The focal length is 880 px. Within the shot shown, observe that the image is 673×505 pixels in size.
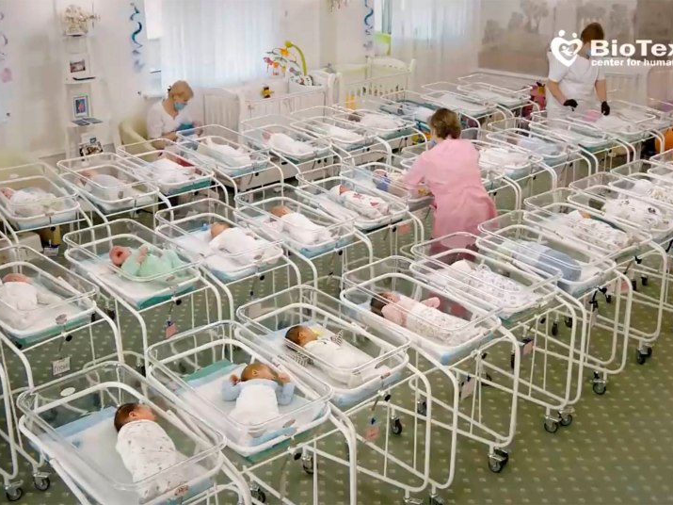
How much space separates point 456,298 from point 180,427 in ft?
4.59

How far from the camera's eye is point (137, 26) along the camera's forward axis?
6.82 meters

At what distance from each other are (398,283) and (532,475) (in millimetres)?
1015

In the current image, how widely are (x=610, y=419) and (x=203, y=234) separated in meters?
2.22

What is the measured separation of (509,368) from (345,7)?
15.8 feet

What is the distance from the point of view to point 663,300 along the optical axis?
15.4 ft

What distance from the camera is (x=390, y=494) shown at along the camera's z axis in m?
3.66

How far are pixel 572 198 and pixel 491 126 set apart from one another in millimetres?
2445

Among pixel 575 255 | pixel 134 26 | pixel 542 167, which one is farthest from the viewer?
pixel 134 26

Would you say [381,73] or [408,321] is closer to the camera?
[408,321]

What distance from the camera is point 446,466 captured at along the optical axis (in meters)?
3.86

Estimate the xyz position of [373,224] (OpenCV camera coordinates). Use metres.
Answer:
(0.20, -0.15, 4.71)

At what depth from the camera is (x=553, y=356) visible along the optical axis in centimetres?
477

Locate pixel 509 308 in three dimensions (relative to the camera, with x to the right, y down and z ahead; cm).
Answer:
(73, 24, 374)

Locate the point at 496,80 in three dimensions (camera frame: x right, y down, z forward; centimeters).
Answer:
(166, -178, 918)

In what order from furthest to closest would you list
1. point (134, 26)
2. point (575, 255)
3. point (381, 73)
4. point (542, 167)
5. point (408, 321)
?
point (381, 73) > point (134, 26) > point (542, 167) > point (575, 255) > point (408, 321)

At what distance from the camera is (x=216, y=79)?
7.29 metres

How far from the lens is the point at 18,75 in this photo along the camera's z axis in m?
6.25

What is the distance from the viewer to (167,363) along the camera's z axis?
333 centimetres

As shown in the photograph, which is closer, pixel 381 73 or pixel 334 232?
pixel 334 232

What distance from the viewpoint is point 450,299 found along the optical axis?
3780 mm

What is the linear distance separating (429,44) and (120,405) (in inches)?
270

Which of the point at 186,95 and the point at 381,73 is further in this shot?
the point at 381,73
